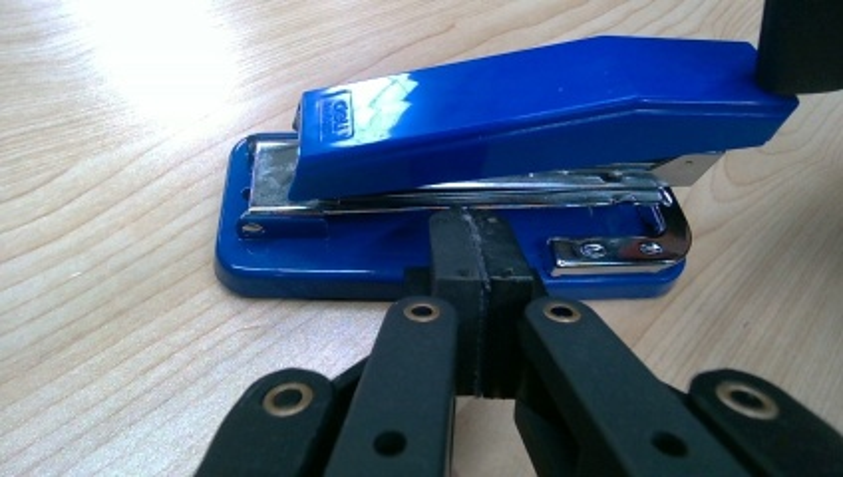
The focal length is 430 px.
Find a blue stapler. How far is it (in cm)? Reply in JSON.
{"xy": [498, 169], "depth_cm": 9.5}
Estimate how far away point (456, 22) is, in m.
0.196
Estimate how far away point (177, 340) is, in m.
0.101
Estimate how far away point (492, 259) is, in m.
0.067
